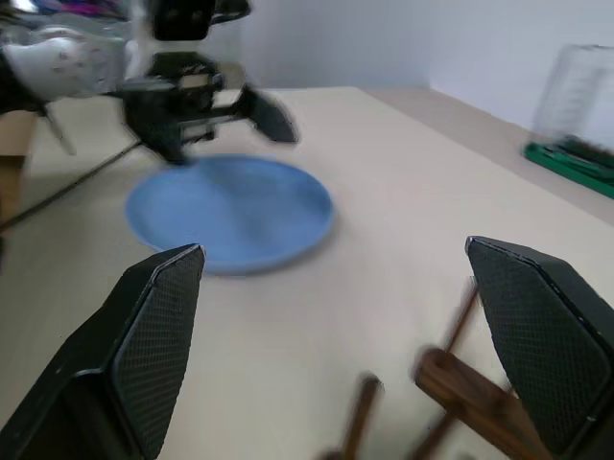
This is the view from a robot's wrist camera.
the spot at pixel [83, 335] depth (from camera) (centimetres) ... 6
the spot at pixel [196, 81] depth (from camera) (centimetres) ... 29
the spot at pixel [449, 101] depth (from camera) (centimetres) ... 78
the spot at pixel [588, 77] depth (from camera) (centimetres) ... 57
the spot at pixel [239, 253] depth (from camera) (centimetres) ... 31
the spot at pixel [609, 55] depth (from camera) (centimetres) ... 56
